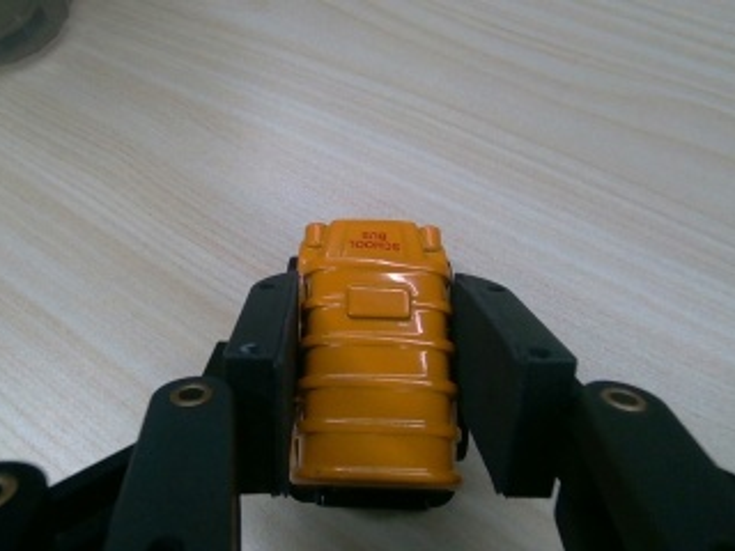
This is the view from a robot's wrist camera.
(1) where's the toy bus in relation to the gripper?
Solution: the toy bus is between the gripper's two dark jaws.
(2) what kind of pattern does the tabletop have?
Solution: pale, streaky wood grain
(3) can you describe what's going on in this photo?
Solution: a dark two-fingered gripper has its jaws around a shiny orange toy school bus. they're over a light wood-grain surface, and part of a rounded greyish object shows in the top left corner.
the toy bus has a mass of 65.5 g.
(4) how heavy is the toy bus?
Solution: the toy bus has a mass of 65.5 g.
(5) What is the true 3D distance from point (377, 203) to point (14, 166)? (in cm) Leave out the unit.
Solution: 11.8
